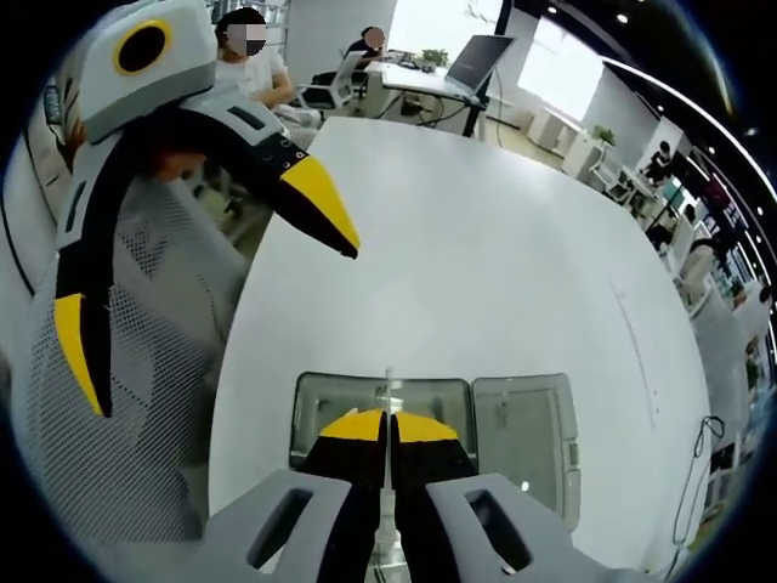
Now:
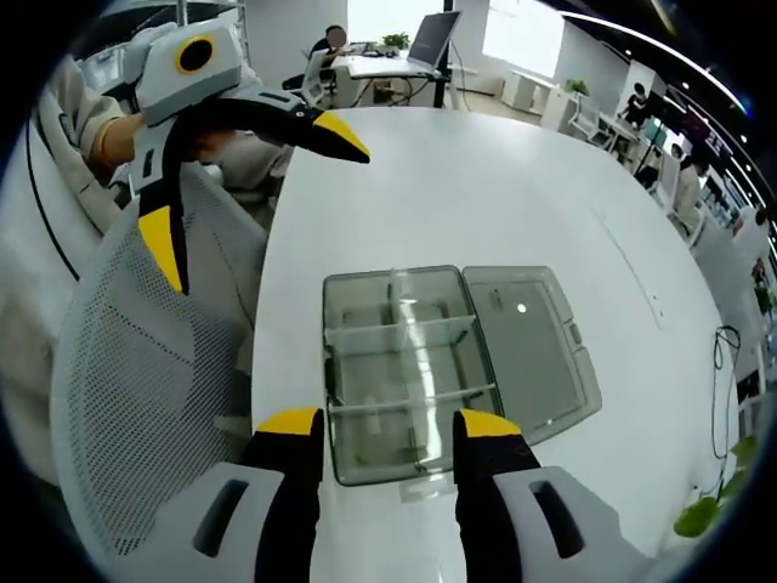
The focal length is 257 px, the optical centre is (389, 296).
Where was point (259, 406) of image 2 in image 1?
[218, 479]
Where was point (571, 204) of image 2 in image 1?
[593, 279]
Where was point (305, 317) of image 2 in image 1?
[276, 394]
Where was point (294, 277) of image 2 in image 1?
[269, 337]
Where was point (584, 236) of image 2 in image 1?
[602, 320]
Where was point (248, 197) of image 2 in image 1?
hidden
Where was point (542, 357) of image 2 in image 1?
[532, 480]
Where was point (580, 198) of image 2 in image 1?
[603, 271]
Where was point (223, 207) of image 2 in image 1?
[198, 232]
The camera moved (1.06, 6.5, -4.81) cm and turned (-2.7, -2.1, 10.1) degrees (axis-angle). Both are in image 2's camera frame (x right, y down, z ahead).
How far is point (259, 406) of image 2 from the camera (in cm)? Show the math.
Match in image 1: (218, 479)
Lens distortion: too large to triangulate
Depth ≈ 19.1 cm
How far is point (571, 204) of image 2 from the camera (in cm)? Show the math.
Match in image 1: (593, 279)
Lens distortion: too large to triangulate
Depth ≈ 37.3 cm
